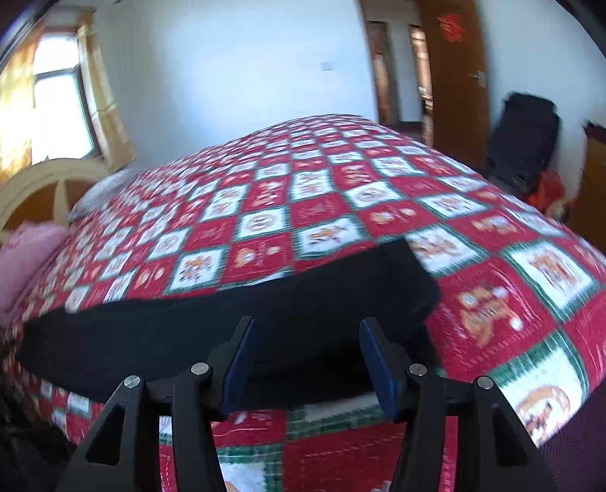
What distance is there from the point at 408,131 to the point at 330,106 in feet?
6.922

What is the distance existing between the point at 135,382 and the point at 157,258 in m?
0.379

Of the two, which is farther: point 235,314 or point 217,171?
point 217,171

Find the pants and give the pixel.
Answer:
[234, 330]

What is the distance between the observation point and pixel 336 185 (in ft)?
1.526

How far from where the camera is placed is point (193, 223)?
461 millimetres

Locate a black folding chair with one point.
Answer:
(527, 139)

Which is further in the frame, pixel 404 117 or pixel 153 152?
pixel 404 117

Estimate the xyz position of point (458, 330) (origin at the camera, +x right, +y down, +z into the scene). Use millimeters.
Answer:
(101, 53, 125)

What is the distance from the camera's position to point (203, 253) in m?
0.355

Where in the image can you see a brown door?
[453, 64]

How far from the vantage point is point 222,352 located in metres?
0.087

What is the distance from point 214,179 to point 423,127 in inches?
163.23

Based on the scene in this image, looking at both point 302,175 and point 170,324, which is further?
point 302,175

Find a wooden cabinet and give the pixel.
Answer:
(598, 185)

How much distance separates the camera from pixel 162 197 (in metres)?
0.710

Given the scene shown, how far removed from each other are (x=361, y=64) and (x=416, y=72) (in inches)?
87.71

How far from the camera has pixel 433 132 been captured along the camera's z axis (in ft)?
7.860

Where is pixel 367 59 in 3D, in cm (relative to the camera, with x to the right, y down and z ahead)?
(63.1, -188.1, 180.7)

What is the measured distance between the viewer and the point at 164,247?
0.404 m

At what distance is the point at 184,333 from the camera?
199 mm
